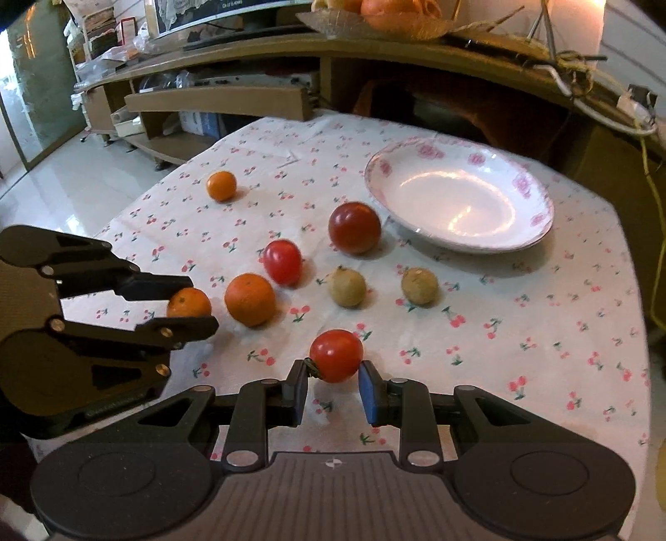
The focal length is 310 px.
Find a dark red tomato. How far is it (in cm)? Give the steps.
Location: (354, 227)
Edge pixels: (355, 201), (355, 255)
Apparent span = 255 - 201 = 54 px
Physical span ≈ 4.1 cm
Depth = focal length × physical span / apparent span = 310 × 4.1 / 54 = 23.5 cm
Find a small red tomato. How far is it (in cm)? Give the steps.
Location: (336, 360)
Edge pixels: (315, 367), (361, 341)
Apparent span = √((361 - 315)² + (367 - 341)²) = 53 px
Physical span ≈ 2.4 cm
Depth = focal length × physical span / apparent span = 310 × 2.4 / 53 = 14.0 cm
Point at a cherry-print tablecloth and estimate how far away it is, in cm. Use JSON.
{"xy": [520, 333], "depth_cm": 18.9}
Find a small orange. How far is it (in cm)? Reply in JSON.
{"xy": [222, 186], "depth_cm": 28.7}
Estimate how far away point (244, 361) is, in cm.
19.1
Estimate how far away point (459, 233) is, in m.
0.24
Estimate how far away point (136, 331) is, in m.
0.13
